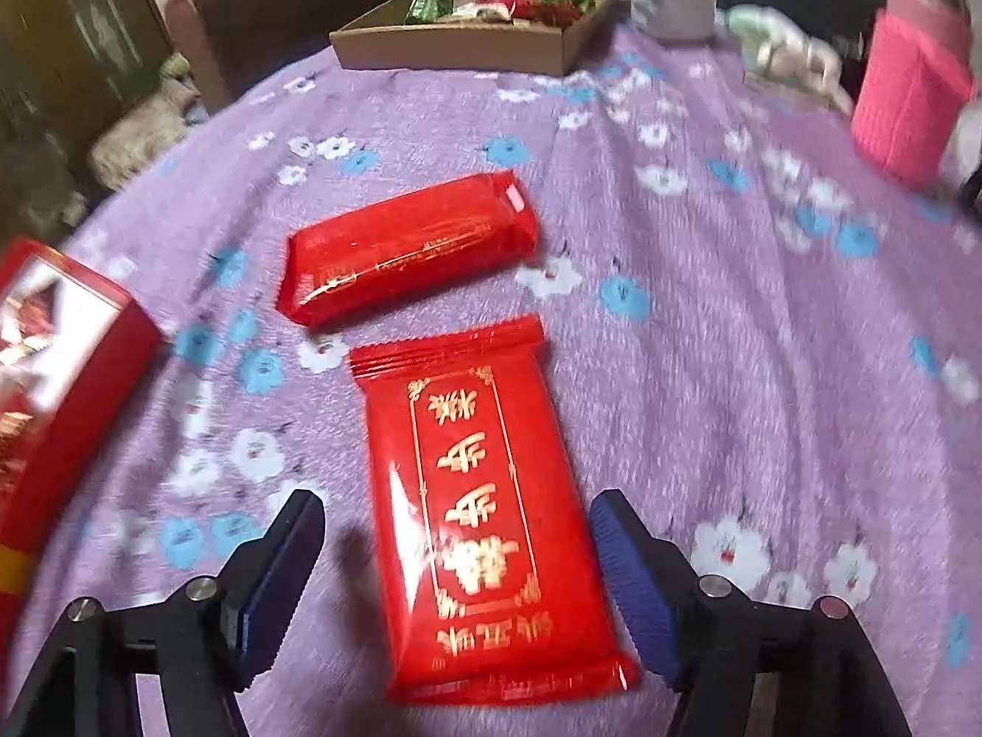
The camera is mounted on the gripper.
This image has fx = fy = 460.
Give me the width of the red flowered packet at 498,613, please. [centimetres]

5 cm.

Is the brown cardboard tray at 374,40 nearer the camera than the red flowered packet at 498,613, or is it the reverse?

The red flowered packet.

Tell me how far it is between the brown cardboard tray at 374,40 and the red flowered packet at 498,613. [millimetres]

375 mm.

